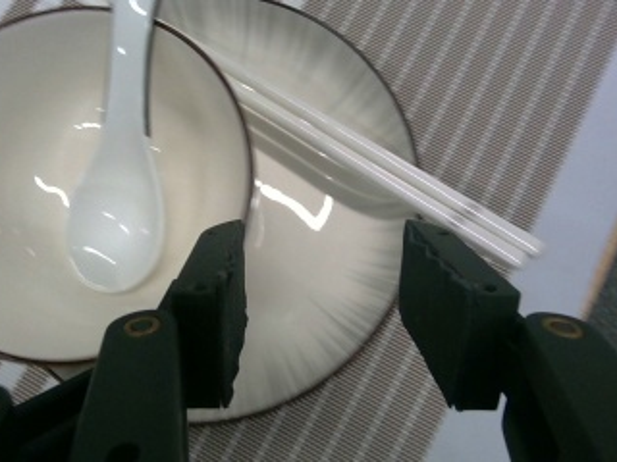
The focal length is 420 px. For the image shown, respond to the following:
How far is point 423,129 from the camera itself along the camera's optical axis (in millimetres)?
209

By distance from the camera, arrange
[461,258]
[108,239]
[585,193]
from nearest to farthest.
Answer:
1. [461,258]
2. [108,239]
3. [585,193]

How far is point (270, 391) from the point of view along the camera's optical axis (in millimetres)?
161

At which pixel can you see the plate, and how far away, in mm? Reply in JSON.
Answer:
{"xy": [332, 66], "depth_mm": 189}

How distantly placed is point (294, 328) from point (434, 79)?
0.462 ft

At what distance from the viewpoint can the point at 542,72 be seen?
0.709ft

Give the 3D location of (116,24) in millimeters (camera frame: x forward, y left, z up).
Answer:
(144, 68, 73)

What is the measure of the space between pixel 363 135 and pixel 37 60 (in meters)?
0.132

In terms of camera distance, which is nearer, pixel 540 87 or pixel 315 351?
pixel 315 351

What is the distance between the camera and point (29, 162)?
0.166m

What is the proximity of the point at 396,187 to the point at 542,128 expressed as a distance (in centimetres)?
9.6

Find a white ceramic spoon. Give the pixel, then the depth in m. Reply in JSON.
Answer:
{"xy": [116, 214], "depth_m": 0.173}

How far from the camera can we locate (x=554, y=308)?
0.652ft

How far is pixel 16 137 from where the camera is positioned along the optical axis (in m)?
0.158

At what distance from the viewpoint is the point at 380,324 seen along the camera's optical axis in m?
0.162

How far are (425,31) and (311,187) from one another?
0.340ft

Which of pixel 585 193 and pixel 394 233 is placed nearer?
pixel 394 233

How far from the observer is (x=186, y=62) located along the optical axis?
0.147 m

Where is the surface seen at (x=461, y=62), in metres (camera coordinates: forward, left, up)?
(0.215, -0.077, 0.085)
